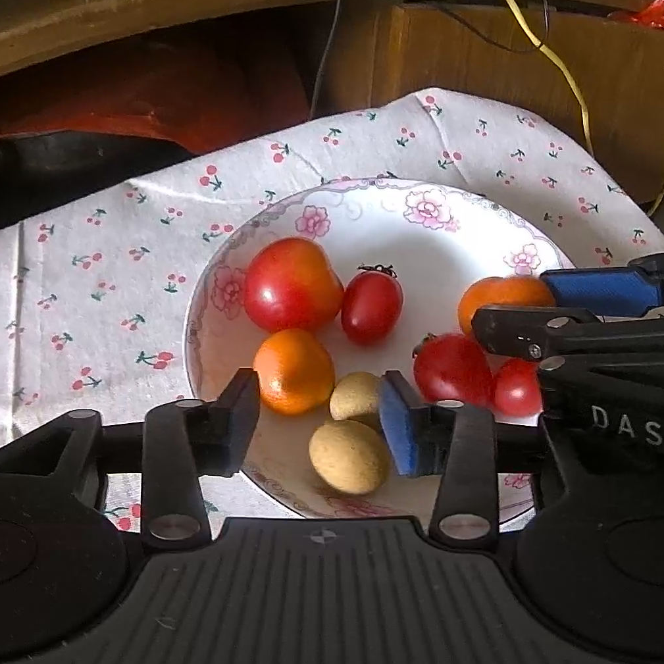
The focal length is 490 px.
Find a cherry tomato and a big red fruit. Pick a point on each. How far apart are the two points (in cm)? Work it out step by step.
Cherry tomato: pixel (372, 308), depth ≈ 21.1 cm
Big red fruit: pixel (290, 284), depth ≈ 20.0 cm
Gap in the image plane ≈ 3.6 cm
Depth gap = 21.1 - 20.0 = 1.1 cm
Straight-line distance = sqrt(gap in the image plane^2 + depth gap^2) = sqrt(3.6^2 + 1.1^2) = 3.8 cm
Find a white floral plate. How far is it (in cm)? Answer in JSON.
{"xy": [390, 211], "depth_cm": 25.9}
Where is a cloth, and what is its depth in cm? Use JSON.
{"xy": [28, 317], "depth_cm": 23.5}
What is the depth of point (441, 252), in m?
0.25
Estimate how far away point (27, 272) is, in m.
0.26
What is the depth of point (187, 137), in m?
0.32
